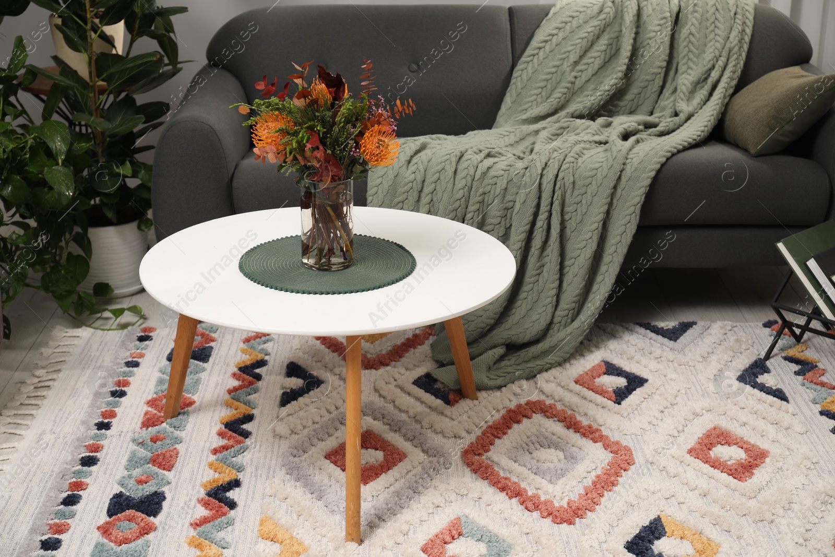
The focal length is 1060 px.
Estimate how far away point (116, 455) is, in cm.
232.8
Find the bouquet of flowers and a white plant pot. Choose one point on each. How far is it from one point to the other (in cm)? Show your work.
Bouquet of flowers: pixel (324, 150), depth ≈ 206.2 cm
White plant pot: pixel (116, 258), depth ≈ 311.0 cm
Offset in the image plane ≈ 72.8 cm
Depth offset = 311.0 - 206.2 = 104.8 cm
Straight-line distance = sqrt(offset in the image plane^2 + depth offset^2) = sqrt(72.8^2 + 104.8^2) = 127.6 cm
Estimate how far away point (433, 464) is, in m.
2.309
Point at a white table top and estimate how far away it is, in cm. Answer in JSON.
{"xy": [393, 307], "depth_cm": 206.3}
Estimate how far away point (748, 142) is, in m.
2.954
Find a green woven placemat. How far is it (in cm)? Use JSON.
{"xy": [307, 281], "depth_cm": 218.4}
